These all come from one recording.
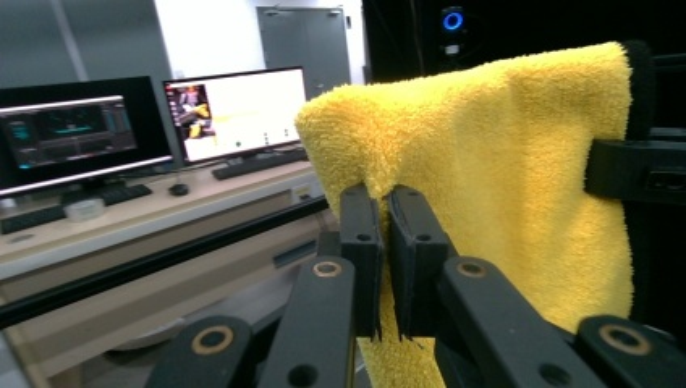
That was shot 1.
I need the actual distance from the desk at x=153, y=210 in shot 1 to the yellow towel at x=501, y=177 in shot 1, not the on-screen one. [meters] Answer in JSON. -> {"value_m": 1.22}
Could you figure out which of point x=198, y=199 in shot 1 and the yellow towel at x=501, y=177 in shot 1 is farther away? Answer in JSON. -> {"value": "point x=198, y=199 in shot 1"}
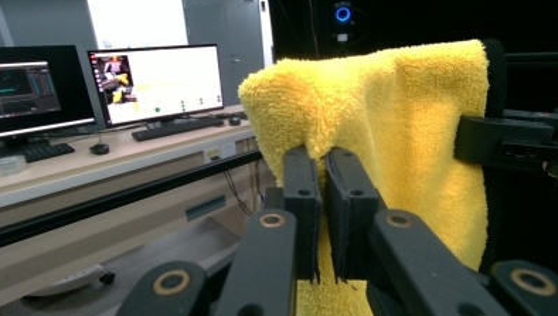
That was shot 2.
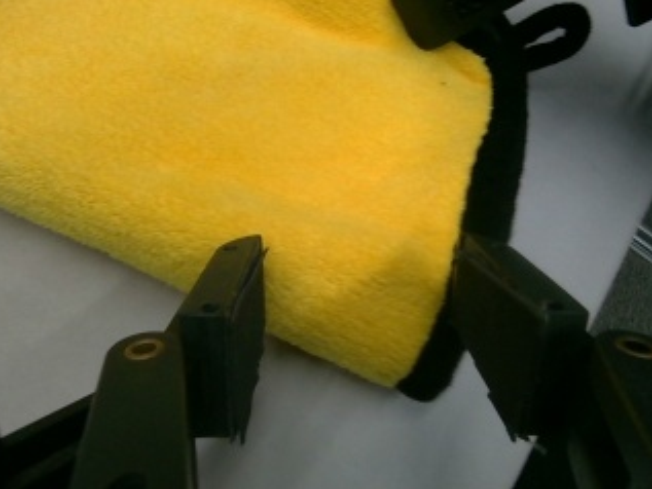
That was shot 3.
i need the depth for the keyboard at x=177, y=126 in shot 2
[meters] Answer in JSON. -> {"value_m": 1.54}
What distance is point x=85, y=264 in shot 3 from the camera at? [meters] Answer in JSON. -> {"value_m": 0.12}
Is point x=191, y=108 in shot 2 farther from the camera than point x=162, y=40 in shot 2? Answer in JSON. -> {"value": false}
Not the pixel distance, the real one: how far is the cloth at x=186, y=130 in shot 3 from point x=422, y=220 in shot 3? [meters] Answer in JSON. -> {"value_m": 0.08}
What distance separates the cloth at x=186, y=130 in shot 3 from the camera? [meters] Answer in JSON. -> {"value_m": 0.13}
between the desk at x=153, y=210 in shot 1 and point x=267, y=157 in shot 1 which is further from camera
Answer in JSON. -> {"value": "point x=267, y=157 in shot 1"}
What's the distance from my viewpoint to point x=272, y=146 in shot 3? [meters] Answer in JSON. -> {"value_m": 0.14}
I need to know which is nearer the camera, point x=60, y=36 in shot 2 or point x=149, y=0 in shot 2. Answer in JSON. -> {"value": "point x=60, y=36 in shot 2"}
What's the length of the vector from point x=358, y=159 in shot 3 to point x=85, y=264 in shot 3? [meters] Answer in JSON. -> {"value_m": 0.09}
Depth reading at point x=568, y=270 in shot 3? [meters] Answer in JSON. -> {"value_m": 0.16}
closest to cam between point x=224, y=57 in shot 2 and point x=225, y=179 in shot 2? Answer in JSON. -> {"value": "point x=225, y=179 in shot 2"}
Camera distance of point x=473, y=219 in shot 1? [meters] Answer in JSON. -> {"value_m": 0.14}
